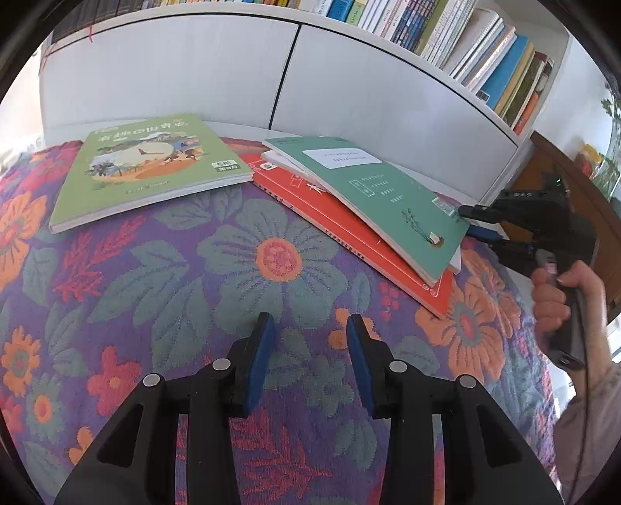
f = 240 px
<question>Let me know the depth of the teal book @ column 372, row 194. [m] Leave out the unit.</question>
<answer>0.211</answer>
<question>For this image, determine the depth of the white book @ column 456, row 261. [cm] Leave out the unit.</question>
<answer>19.0</answer>
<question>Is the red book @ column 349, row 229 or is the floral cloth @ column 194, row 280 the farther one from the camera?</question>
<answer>red book</answer>
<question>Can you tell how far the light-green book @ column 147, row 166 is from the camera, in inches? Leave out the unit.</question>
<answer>6.0</answer>
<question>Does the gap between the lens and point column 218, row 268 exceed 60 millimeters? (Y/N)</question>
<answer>Y.</answer>
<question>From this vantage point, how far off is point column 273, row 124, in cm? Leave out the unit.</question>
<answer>30.7</answer>
